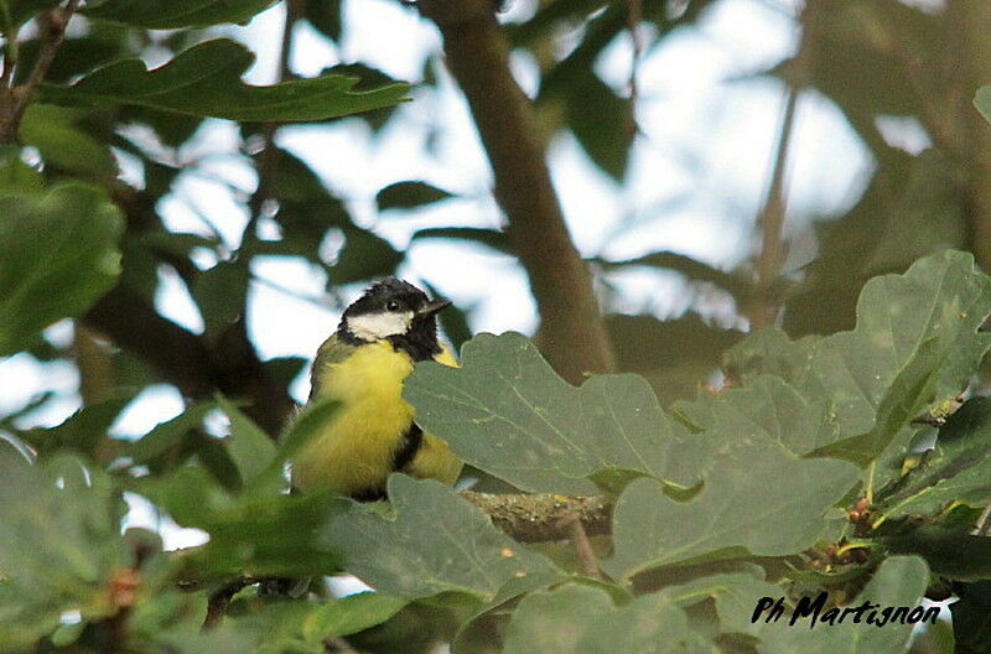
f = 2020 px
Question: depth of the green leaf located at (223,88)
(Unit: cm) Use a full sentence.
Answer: From the lens, the green leaf located at (223,88) is about 62.1 cm away.

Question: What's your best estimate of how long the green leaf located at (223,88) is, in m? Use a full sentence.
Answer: The overall length of the green leaf located at (223,88) works out to 0.110 m.

